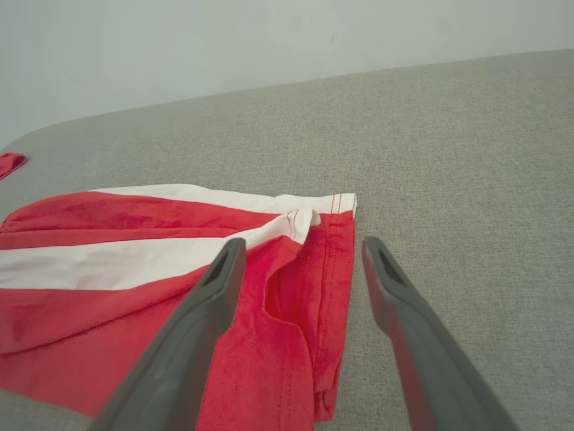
How far into the scene is the surface at (x=266, y=339), counting from the camera?
A: 0.350m B: 0.174m
B
How far into the scene is the surface at (x=500, y=336), counting from the camera?
A: 0.151m B: 0.104m
A
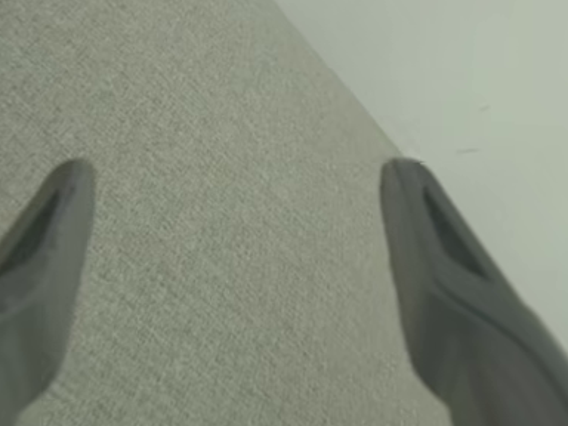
How far into the scene is the surface at (x=154, y=120), counting from the camera?
A: 0.146m B: 0.249m
B
How far into the scene is the surface at (x=150, y=193), counting from the camera?
A: 0.342m B: 0.231m C: 0.156m
B
